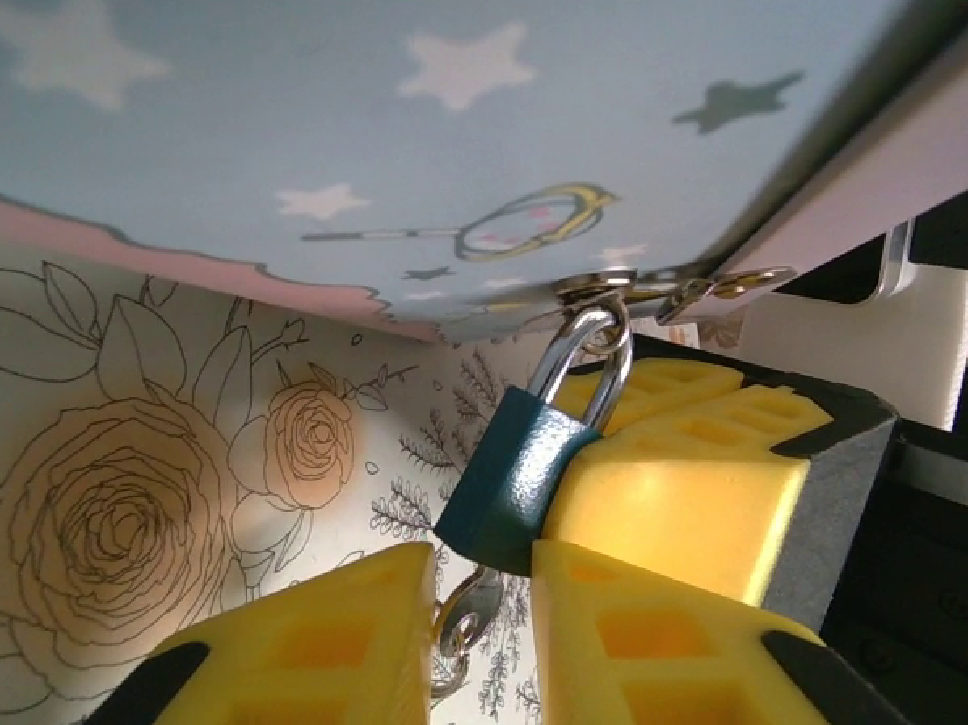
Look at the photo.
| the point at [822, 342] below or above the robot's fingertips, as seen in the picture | Above. |
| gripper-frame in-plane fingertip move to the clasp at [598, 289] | 1.9 centimetres to the right, 3.4 centimetres up. |
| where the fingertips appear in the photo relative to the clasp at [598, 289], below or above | Below. |
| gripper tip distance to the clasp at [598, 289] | 4.7 centimetres. |
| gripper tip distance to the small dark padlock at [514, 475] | 1.6 centimetres. |
